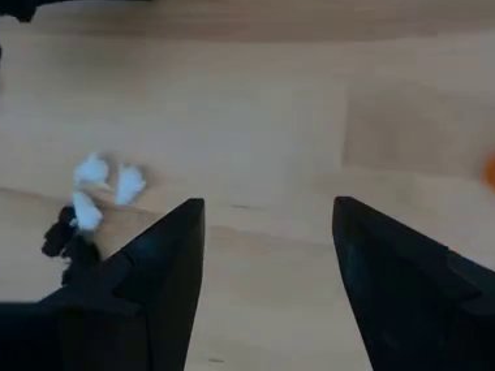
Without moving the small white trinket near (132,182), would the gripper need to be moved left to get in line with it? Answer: Yes
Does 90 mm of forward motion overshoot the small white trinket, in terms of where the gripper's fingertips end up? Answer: No
